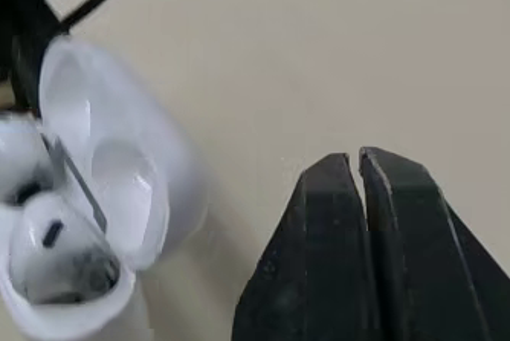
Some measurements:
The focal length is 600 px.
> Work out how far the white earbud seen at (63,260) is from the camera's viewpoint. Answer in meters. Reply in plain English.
The distance from the camera to the white earbud seen at (63,260) is 0.085 m.
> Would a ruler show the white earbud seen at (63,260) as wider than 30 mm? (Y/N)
N.
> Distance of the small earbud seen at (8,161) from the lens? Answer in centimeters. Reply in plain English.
Relative to the camera, the small earbud seen at (8,161) sits at a depth of 9.8 cm.
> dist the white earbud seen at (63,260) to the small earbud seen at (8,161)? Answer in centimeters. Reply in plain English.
The segment joining the white earbud seen at (63,260) and the small earbud seen at (8,161) has a length of 2.3 cm.
